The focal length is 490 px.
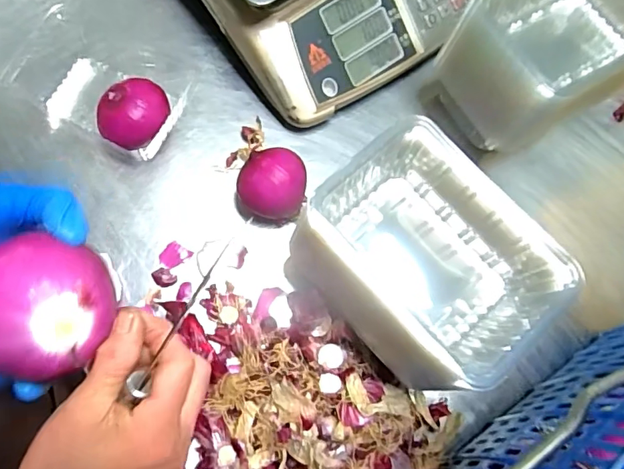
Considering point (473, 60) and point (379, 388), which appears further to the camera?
point (473, 60)

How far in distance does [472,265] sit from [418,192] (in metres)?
0.077

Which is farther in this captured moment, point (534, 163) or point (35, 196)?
point (534, 163)

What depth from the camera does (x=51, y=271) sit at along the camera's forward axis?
9.35 inches

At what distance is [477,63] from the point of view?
0.494m

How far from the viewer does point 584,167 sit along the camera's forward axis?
606 mm

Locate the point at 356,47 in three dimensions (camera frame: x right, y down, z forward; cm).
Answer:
(4.5, -20.3, 54.3)

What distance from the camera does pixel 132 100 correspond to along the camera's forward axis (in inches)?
18.00

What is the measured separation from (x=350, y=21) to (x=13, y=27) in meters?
0.386

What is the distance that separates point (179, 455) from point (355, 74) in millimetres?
432

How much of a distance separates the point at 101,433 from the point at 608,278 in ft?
1.753

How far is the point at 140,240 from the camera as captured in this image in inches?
19.13

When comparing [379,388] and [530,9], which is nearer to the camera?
[379,388]

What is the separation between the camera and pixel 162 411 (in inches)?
9.38

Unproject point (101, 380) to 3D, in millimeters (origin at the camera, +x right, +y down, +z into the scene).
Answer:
(-111, 77, 244)

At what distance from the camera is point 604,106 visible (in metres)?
0.619

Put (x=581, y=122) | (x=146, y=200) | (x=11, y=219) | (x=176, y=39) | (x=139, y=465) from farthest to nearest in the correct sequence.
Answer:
(x=581, y=122)
(x=176, y=39)
(x=146, y=200)
(x=11, y=219)
(x=139, y=465)

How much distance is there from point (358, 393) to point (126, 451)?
23.7 centimetres

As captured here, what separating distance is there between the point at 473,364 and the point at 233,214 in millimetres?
262

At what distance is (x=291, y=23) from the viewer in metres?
0.501

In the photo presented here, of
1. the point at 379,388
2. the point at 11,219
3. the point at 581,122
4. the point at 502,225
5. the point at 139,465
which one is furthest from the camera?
the point at 581,122

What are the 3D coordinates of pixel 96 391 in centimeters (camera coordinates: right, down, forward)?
(-11.3, 8.2, 24.2)

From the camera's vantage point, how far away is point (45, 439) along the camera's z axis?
0.231m
